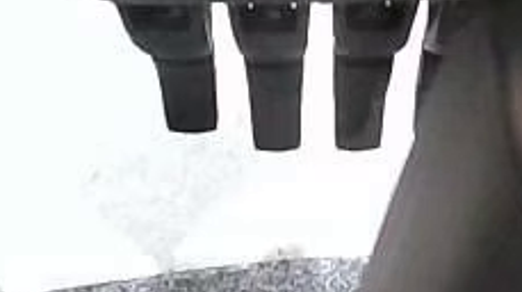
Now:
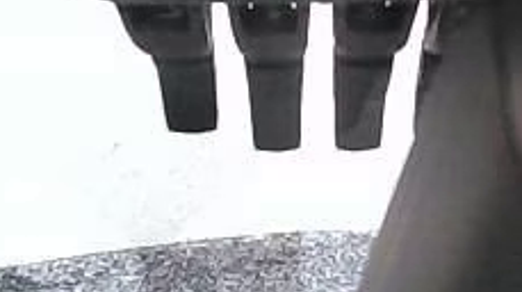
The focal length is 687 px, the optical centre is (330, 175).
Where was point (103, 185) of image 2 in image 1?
[82, 216]
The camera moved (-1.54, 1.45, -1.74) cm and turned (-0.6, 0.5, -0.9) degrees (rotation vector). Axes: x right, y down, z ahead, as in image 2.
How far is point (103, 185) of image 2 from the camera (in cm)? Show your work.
In image 1: (82, 216)
Lens distortion: small
Without the rotation = (82, 216) rotated by (0.6, -0.5, 0.9) degrees = (75, 205)
Parallax in x = 75 − 103 = -28 px
Pixels from centre = 75 − 330 = -255 px
Depth = (focal length × move right − pixels from centre × move ahead) ÷ parallax = (687 × (-1.54) − (-255) × (-1.74)) ÷ (-28) = (-1057.98 − 443.7) ÷ (-28) = -1501.68 ÷ (-28) = 53.6 cm
